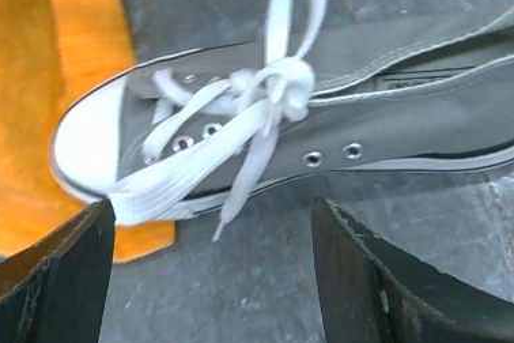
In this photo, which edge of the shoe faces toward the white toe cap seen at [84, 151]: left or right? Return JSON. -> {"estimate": "left"}
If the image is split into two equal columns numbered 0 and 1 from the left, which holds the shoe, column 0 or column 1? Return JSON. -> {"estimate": "column 1"}
